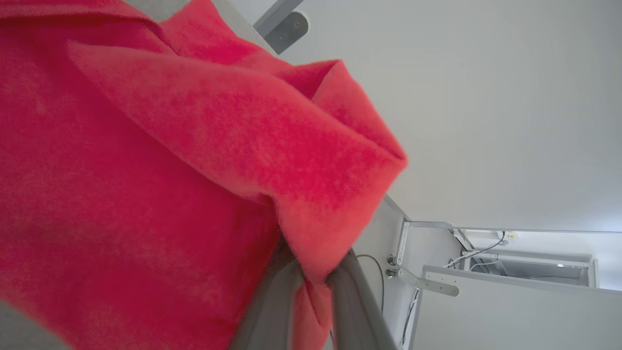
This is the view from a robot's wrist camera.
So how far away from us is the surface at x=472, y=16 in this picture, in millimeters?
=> Close to 347 mm.
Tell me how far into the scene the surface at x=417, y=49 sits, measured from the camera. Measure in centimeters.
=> About 42.0 cm from the camera.
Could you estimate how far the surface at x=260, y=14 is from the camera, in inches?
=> Estimated at 14.9 in.
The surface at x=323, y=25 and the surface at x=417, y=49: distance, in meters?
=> Best guess: 0.173 m.
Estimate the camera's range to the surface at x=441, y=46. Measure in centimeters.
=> Somewhere near 40.6 cm.
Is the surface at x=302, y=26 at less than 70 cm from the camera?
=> Yes.
